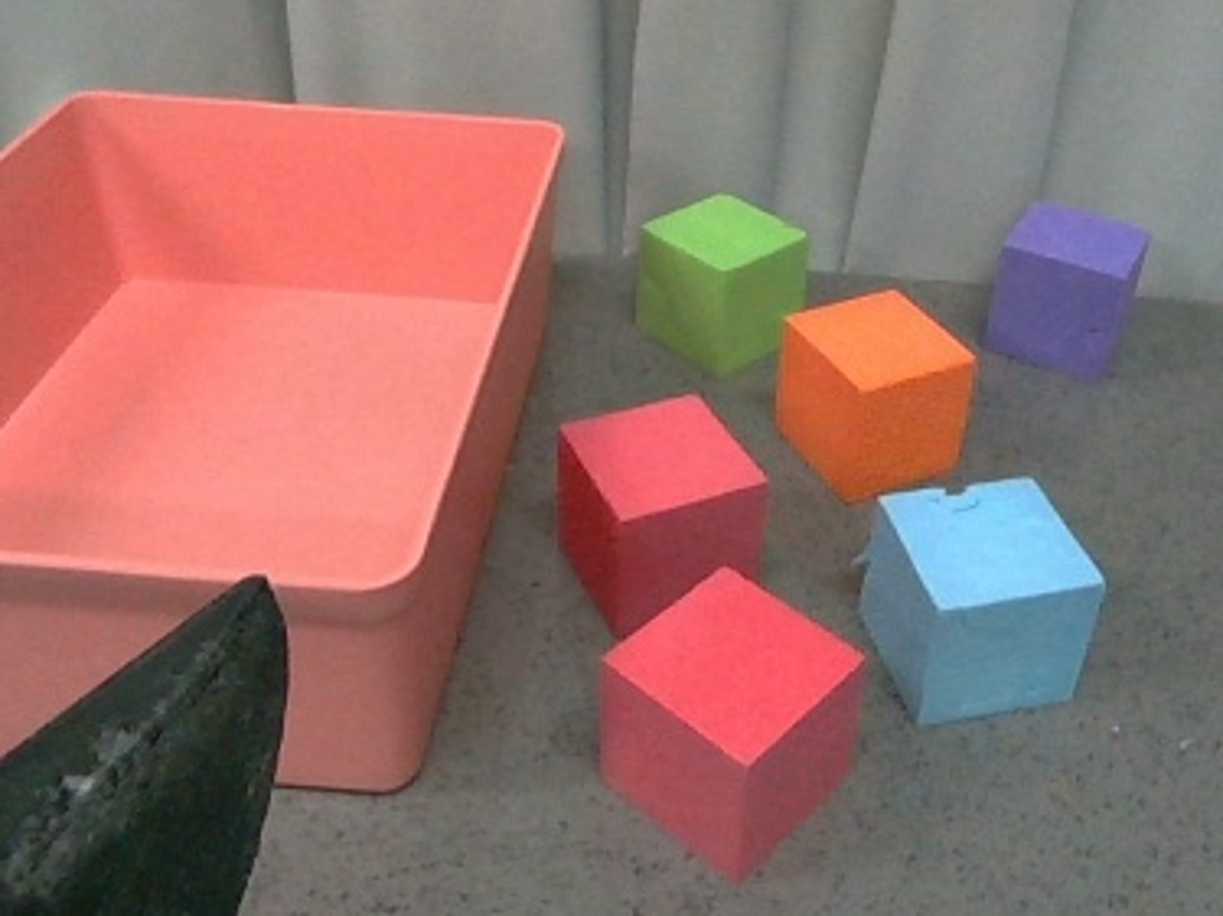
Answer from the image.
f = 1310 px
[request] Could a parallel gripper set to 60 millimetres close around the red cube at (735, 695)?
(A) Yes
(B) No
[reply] (B) No
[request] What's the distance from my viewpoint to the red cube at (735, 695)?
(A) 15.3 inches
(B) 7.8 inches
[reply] (A) 15.3 inches
